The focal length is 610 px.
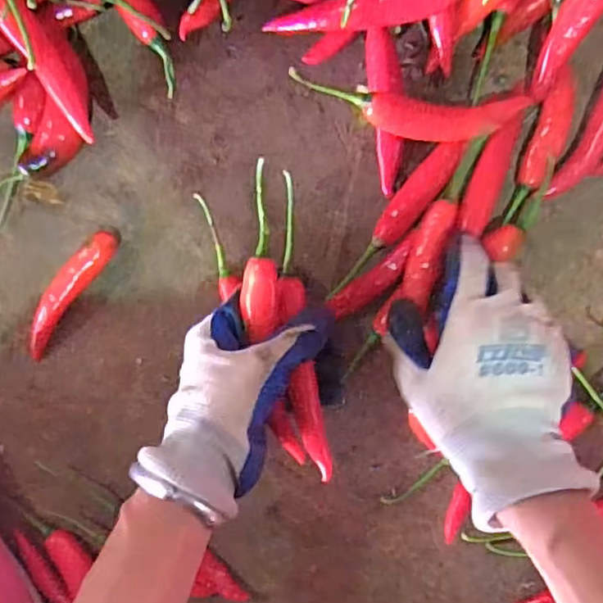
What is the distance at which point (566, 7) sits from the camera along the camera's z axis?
393mm

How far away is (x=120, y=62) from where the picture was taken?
409 millimetres

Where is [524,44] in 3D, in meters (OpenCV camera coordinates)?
(0.146, -0.167, 0.428)

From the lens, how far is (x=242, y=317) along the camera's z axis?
1.164 ft

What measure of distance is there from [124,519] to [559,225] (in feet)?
1.11

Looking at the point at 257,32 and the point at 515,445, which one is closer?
the point at 515,445

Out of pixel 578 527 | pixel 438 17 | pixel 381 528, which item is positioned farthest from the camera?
pixel 381 528

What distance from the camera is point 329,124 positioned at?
0.42m

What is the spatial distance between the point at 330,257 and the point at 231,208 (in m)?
0.07

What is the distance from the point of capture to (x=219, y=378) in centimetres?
31.7

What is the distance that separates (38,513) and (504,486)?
1.016ft

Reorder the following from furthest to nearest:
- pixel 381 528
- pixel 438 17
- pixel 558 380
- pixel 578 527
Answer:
pixel 381 528 > pixel 438 17 > pixel 558 380 > pixel 578 527

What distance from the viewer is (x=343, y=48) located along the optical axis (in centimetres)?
41.2

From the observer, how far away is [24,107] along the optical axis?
0.39 m

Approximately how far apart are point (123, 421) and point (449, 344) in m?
0.23

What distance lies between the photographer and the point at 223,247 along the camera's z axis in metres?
0.41

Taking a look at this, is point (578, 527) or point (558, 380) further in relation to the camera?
point (558, 380)

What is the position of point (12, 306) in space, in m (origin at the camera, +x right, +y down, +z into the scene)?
(-0.198, 0.003, 0.410)

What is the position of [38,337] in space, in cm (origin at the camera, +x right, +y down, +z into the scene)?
(-17.9, 2.4, 40.4)

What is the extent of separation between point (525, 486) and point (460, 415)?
0.05m

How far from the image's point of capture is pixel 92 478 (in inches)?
16.12

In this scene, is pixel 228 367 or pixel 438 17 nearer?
pixel 228 367

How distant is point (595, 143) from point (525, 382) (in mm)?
187
